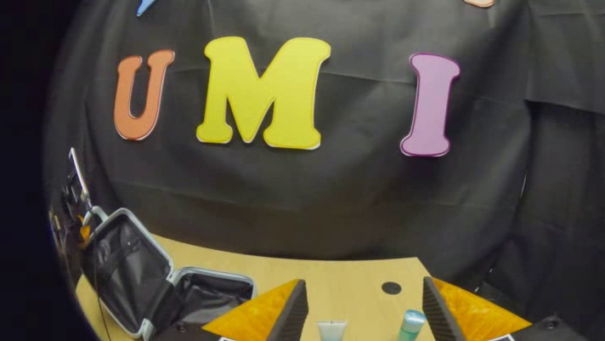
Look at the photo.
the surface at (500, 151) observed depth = 766 mm.
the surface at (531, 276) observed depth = 694 mm.
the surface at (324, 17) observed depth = 643 mm.
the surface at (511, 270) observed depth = 786 mm.
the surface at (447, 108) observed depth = 689 mm.
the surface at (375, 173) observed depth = 733 mm.
